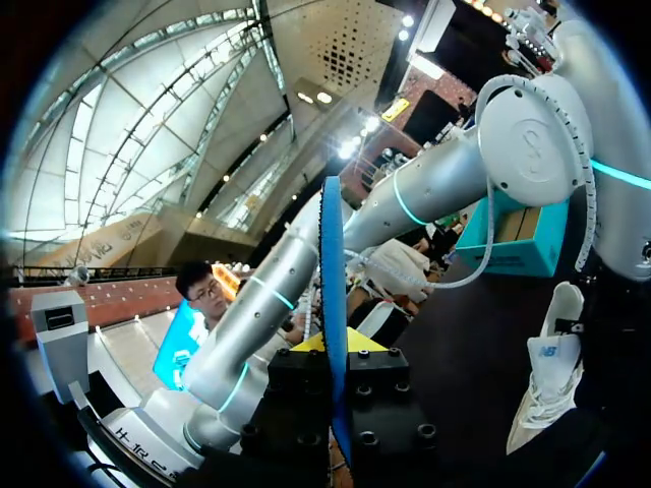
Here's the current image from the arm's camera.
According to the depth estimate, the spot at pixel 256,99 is 14.2 feet from the camera.
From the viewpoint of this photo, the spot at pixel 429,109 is 16.5 feet away.
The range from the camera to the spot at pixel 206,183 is 15.5 feet.
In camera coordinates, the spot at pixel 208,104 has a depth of 11.3 feet.
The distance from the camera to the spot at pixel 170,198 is 13.3 feet.
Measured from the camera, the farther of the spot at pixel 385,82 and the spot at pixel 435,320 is the spot at pixel 385,82.
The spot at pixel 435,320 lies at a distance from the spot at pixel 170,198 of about 19.4 feet.
